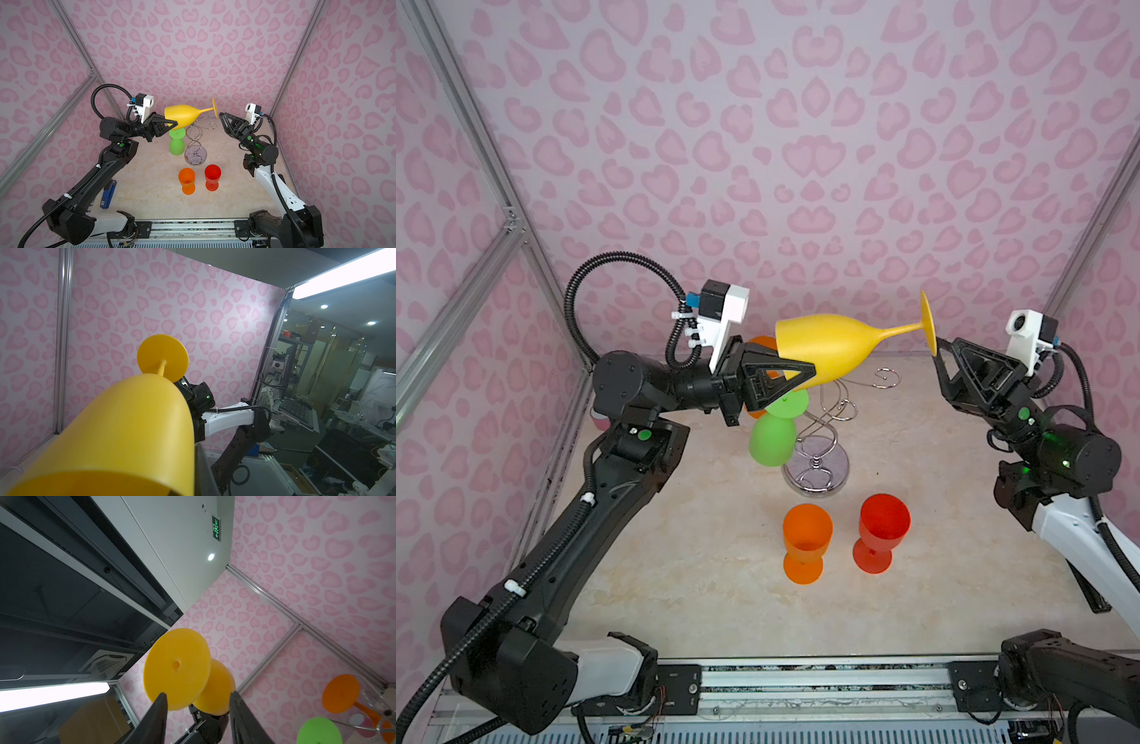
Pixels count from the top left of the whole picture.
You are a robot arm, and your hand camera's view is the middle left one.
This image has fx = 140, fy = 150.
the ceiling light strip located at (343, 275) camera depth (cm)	44.9
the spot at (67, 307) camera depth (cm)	61.8
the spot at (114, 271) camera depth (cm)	63.0
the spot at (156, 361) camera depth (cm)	18.4
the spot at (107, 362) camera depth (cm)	70.9
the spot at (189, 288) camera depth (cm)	68.4
